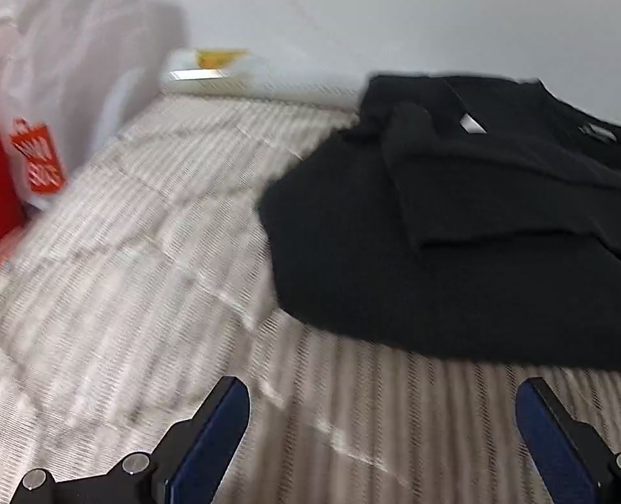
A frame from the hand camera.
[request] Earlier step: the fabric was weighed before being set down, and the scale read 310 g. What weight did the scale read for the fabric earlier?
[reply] 310 g
[request] How distant is the white roll near (235, 78) from pixel (562, 361)? [centimetres]
[reply] 34.3 centimetres
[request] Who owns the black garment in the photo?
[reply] The photo can't show who owns it, so I can't tell.
[request] Depth-wise, pixel (218, 117) or pixel (340, 198): which comes first?
[reply] pixel (340, 198)
[request] Depth of the white roll near (235, 78) from the viewer? [centimetres]
[reply] 34.2 centimetres
[request] Where along the depth axis is the striped mattress near (144, 280), counting from the camera? [centimetres]
[reply] 18.0 centimetres
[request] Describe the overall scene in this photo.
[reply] A folded black garment lies on a pale striped, quilted surface in front of a plain light wall. A white cylindrical item rests near the wall, and a whitish plastic bag with a red print is at the left. Two dark gripper fingers reach in from the bottom edge.
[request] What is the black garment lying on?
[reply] A striped, quilted mattress
